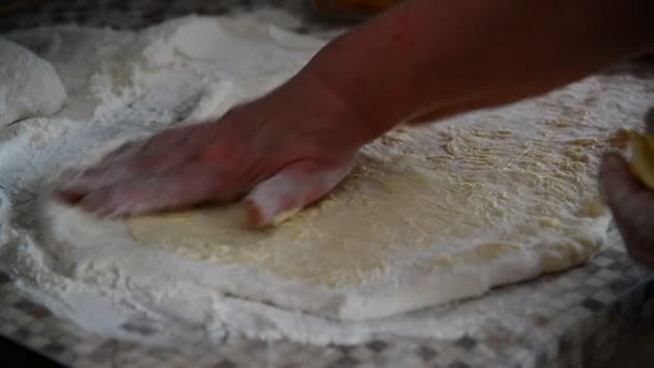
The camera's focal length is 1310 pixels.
lens-to-flattened dough near (x=415, y=223) distance (mm)	791
